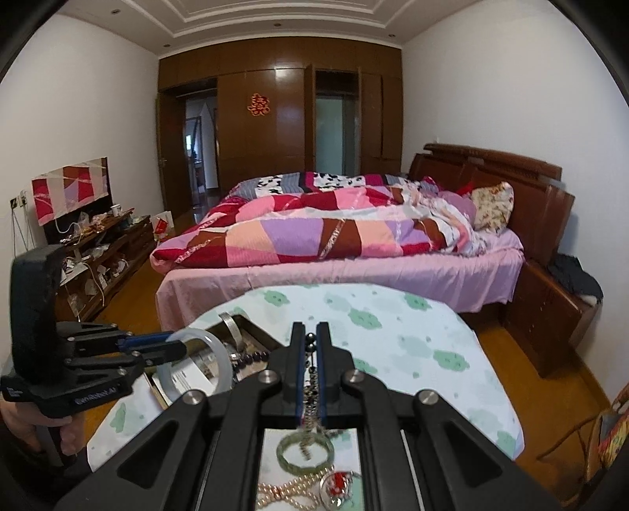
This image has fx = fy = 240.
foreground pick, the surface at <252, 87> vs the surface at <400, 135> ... The surface at <252, 87>.
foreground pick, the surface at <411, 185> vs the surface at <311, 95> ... The surface at <411, 185>.
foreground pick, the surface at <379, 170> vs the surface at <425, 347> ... The surface at <425, 347>.
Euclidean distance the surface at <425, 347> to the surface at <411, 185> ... 1.87 metres.
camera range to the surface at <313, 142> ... 2.78 metres.
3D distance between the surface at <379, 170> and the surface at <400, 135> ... 0.65 metres.
